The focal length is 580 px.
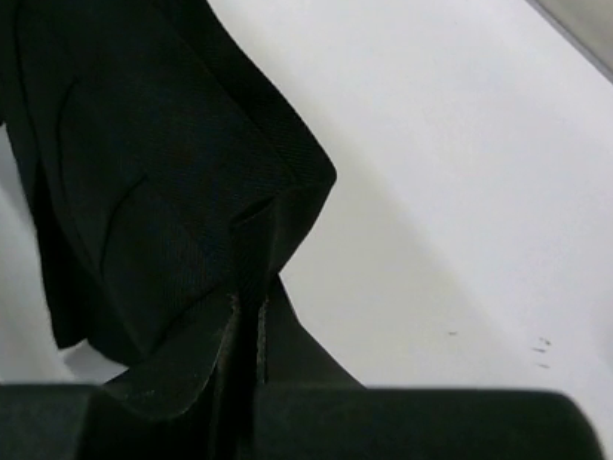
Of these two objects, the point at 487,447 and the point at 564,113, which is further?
the point at 564,113

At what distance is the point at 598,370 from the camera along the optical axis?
54.2 cm

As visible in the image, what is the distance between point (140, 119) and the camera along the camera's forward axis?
172 millimetres

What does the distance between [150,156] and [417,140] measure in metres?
0.474

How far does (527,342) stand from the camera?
54.2 cm

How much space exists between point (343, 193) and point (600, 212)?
26.7 cm

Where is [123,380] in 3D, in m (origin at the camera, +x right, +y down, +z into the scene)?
(-0.025, 0.021, 0.079)

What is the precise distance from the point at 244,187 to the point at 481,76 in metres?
0.571

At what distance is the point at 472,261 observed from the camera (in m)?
0.566

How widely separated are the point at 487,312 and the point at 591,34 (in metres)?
0.382

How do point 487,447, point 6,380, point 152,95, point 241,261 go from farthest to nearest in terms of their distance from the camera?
point 6,380 → point 152,95 → point 241,261 → point 487,447

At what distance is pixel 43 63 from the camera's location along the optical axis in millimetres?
212

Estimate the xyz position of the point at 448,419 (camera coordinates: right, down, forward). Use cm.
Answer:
(0.8, 1.1, 3.4)

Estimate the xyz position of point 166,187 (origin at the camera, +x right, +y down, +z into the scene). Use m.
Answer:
(-0.041, -0.012, 0.168)

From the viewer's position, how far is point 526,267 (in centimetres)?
57.1

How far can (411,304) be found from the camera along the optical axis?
54.1cm

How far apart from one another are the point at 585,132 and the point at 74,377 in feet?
1.875

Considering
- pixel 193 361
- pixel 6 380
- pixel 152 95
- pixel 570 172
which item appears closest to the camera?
pixel 193 361

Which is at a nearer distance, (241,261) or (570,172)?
(241,261)

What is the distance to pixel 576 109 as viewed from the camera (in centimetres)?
65.5

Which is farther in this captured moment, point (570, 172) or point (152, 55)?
point (570, 172)

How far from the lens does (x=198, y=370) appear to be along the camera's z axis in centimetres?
8.4

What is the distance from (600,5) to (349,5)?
0.936 feet
